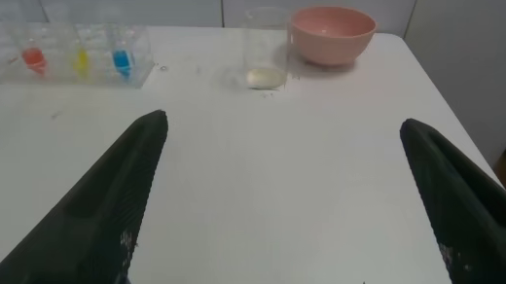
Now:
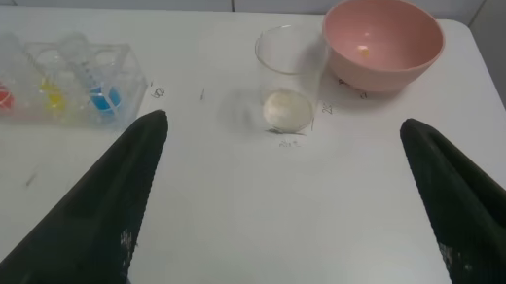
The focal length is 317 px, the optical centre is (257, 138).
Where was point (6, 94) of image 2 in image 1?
[43, 58]
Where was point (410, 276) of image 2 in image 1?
[361, 165]
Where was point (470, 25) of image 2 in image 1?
[404, 37]
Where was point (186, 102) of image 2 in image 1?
[185, 73]
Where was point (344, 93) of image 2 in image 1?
[309, 69]
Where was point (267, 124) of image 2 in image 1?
[249, 84]
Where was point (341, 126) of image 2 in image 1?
[306, 86]
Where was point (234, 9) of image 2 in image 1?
[223, 24]
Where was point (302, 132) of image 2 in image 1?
[277, 89]
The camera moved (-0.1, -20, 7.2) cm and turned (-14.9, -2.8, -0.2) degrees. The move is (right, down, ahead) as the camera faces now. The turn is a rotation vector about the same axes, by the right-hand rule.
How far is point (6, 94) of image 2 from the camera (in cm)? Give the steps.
Same point in image 1: (43, 58)
Lens distortion: small
With the camera's turn undone = (43, 58) rotated by (14.9, 2.8, 0.2) degrees = (44, -34)
Parallax in y = -34 − 94 = -128 px
Pixels from centre = -34 − 138 = -172 px
Depth = (focal length × move down − pixels from centre × move ahead) ÷ parallax = (317 × (-20) − (-172) × 7.2) ÷ (-128) = (-6340 − (-1238.4)) ÷ (-128) = -5101.6 ÷ (-128) = 39.9 cm
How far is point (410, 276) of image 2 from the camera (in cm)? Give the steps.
Same point in image 1: (361, 165)
Lens distortion: small
With the camera's turn undone = (361, 165) rotated by (14.9, 2.8, 0.2) degrees = (380, 82)
Parallax in y = 82 − 276 = -194 px
Pixels from centre = 82 − 138 = -56 px
Depth = (focal length × move down − pixels from centre × move ahead) ÷ parallax = (317 × (-20) − (-56) × 7.2) ÷ (-194) = (-6340 − (-403.2)) ÷ (-194) = -5936.8 ÷ (-194) = 30.6 cm
